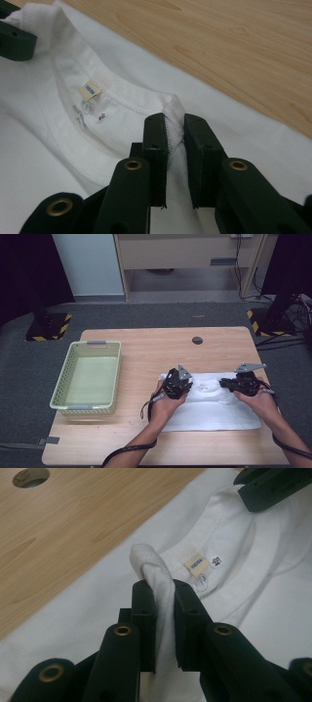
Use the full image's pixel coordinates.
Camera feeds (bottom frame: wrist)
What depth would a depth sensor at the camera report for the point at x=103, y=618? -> 16.4 cm
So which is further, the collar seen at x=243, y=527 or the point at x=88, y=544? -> The point at x=88, y=544
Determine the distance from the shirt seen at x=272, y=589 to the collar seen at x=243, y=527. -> 5.7 cm
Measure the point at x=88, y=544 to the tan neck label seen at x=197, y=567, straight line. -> 11.0 cm
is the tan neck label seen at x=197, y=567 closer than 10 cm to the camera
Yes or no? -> No
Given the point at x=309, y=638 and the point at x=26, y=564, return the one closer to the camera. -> The point at x=309, y=638
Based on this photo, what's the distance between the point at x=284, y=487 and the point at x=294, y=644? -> 10.7 cm
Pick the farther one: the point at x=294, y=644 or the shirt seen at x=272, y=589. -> The shirt seen at x=272, y=589
